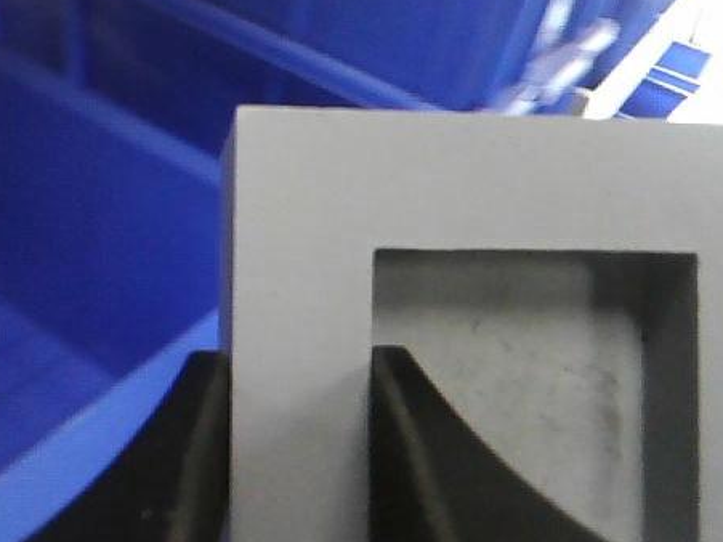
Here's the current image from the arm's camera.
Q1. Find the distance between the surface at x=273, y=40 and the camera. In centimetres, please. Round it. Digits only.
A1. 49

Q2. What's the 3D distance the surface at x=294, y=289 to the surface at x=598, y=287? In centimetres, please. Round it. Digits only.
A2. 5

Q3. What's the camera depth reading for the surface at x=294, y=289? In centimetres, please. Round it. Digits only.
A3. 11

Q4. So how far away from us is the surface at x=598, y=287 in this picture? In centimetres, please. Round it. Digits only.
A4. 13

